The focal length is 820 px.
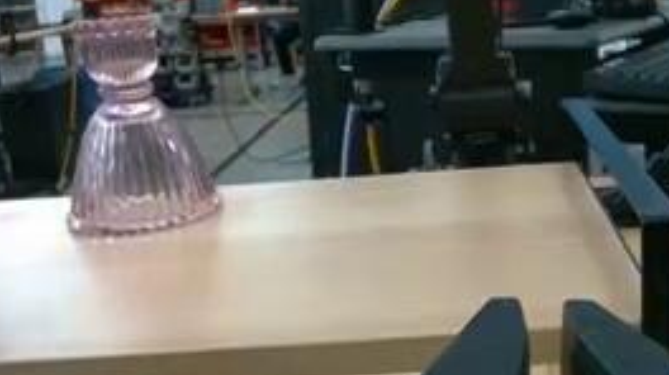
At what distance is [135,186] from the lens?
388 mm

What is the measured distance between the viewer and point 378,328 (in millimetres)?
267

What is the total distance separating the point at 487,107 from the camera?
701 mm

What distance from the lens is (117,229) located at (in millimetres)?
392
